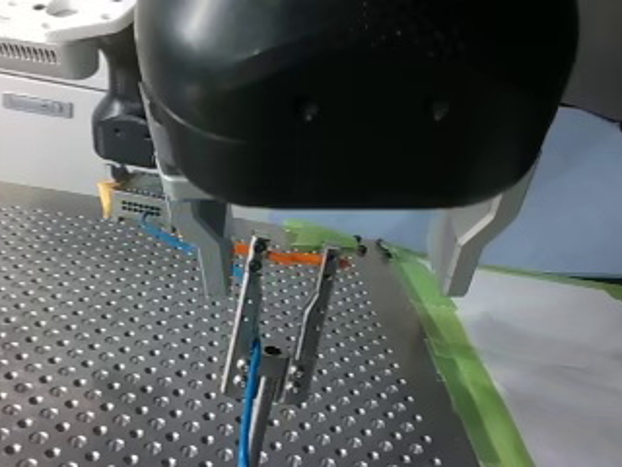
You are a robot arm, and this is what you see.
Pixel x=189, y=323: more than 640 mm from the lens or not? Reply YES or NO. NO
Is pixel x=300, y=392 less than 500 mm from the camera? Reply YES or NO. YES
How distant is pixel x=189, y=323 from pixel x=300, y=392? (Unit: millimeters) 250
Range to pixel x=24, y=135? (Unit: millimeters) 1056
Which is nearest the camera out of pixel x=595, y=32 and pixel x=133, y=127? pixel x=133, y=127
